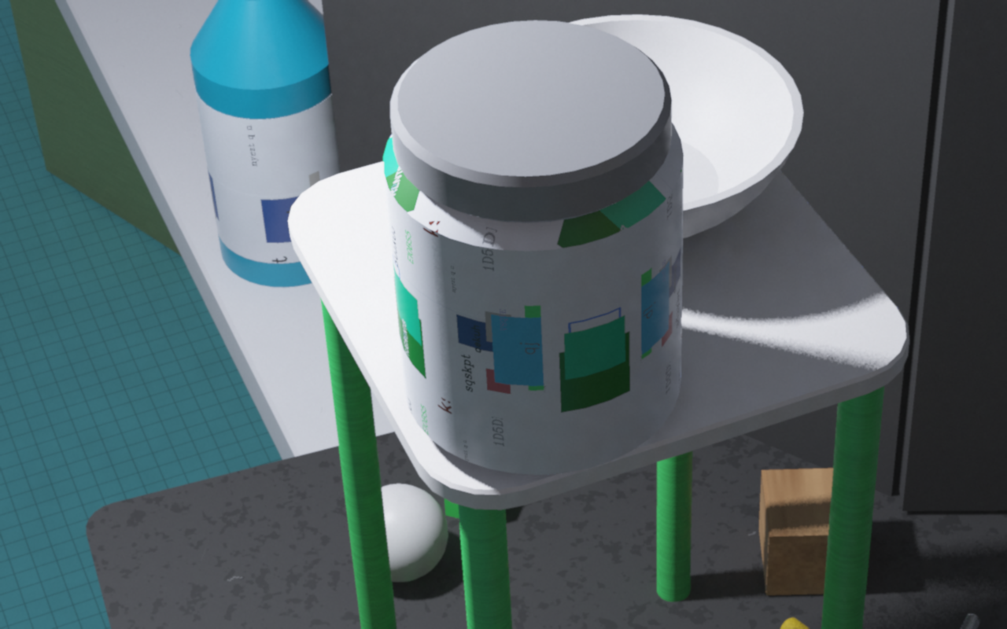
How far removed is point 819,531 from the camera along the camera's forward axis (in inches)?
35.57

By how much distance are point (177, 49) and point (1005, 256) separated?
21.41 inches

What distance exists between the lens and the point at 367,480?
32.12 inches

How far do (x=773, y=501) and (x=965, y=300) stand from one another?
112mm

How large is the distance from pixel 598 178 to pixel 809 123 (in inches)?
12.29

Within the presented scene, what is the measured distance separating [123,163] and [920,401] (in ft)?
5.154

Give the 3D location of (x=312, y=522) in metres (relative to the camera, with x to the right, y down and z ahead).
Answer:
(-0.081, 0.088, 0.970)

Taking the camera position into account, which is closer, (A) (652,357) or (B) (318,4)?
(A) (652,357)

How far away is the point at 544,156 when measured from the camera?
0.581 meters

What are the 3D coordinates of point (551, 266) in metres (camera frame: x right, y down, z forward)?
(0.012, -0.012, 0.588)

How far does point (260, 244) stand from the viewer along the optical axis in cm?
107.5

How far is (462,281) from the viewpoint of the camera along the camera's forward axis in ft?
1.961

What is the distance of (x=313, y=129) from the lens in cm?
103.9

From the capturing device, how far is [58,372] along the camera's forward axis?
226.0cm

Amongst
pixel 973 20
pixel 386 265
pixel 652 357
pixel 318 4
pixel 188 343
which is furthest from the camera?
pixel 188 343

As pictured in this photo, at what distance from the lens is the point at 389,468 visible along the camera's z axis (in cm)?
99.3

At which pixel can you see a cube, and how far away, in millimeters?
(794,529), 904 millimeters

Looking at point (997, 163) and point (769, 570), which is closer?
point (997, 163)

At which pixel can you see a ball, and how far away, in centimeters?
[413,531], 91.7 centimeters
